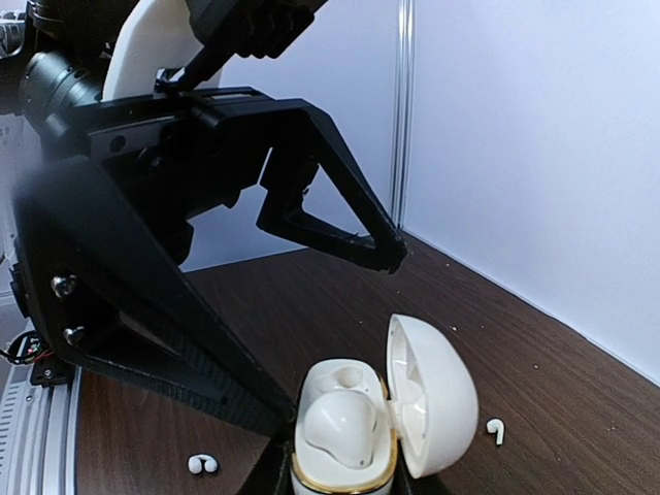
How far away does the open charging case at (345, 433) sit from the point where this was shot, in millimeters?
62 millimeters

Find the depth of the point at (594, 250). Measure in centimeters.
44.8 centimeters

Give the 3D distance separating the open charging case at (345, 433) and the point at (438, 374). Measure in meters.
0.023 meters

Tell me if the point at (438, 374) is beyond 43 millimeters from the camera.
yes

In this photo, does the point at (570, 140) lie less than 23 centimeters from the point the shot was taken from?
no

